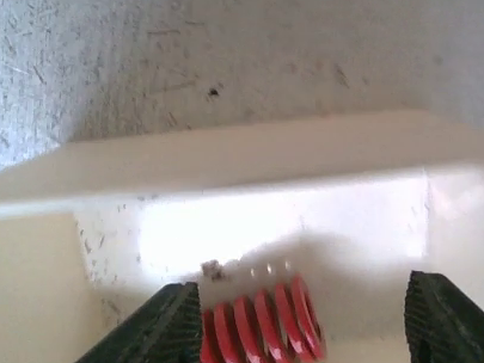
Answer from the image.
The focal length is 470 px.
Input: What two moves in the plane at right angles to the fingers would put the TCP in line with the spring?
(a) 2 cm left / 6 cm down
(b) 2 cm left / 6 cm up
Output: a
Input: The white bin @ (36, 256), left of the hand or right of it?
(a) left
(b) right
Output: a
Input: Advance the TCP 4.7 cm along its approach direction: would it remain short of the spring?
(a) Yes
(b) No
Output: b
